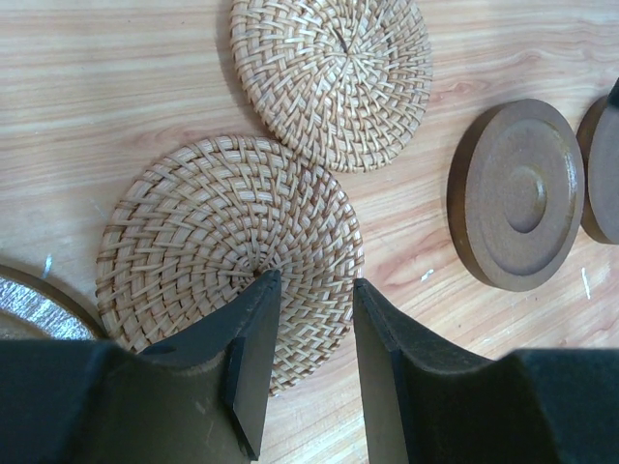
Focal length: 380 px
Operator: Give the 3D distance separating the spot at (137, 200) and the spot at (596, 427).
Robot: 13.1 centimeters.
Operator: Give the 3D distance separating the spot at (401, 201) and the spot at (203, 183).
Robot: 9.4 centimeters.
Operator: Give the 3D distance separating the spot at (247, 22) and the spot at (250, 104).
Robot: 3.1 centimeters.
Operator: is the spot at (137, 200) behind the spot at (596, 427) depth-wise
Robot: Yes.
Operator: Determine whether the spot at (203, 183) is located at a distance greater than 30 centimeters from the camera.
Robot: No.
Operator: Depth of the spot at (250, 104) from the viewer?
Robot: 14.8 centimeters.
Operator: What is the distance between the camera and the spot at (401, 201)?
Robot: 18.3 centimeters.
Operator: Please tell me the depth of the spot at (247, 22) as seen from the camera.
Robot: 14.3 centimeters.
